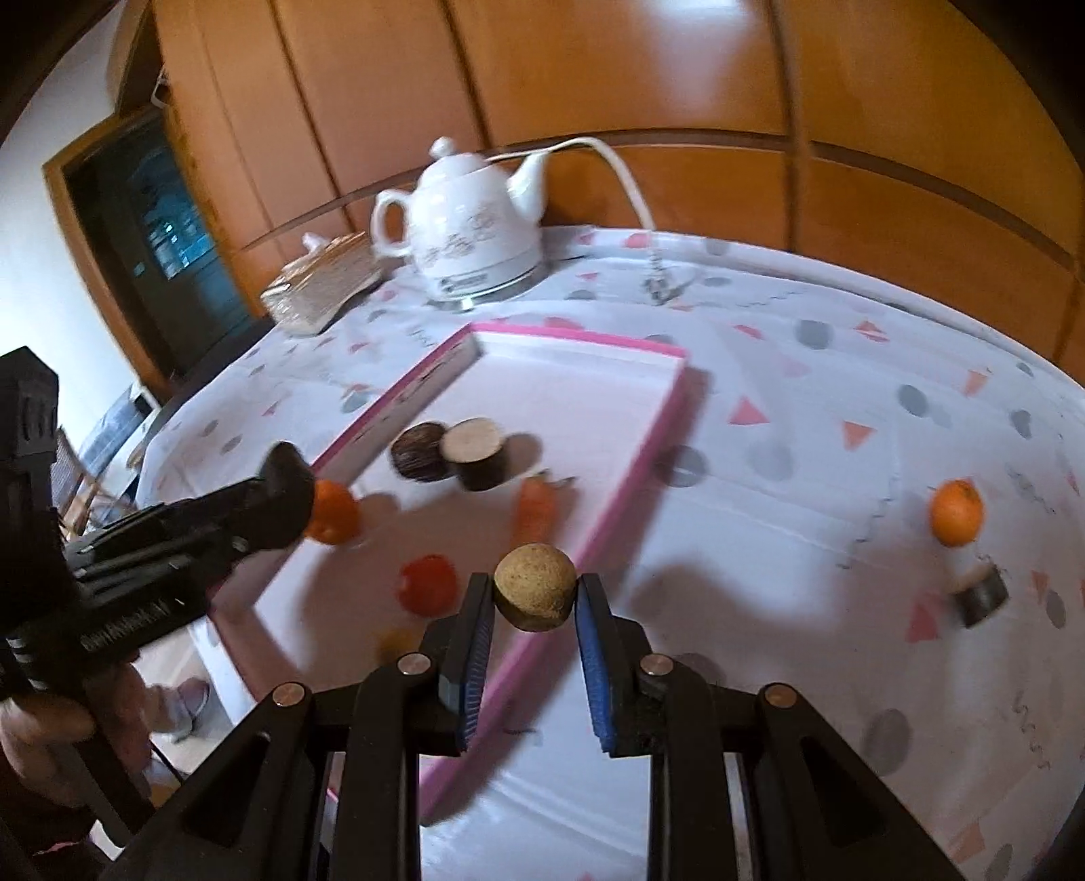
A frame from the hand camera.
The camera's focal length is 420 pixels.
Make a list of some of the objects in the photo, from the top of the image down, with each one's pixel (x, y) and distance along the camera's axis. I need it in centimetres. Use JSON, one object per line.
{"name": "white ceramic electric kettle", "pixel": [473, 232], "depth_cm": 37.5}
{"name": "woven tissue box", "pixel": [309, 291], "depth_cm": 50.2}
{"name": "white tray with pink rim", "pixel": [595, 410], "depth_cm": 26.8}
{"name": "dark brown walnut", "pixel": [416, 455], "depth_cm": 24.5}
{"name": "orange carrot", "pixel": [536, 516], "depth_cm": 20.4}
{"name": "red tomato", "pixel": [428, 587], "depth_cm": 17.9}

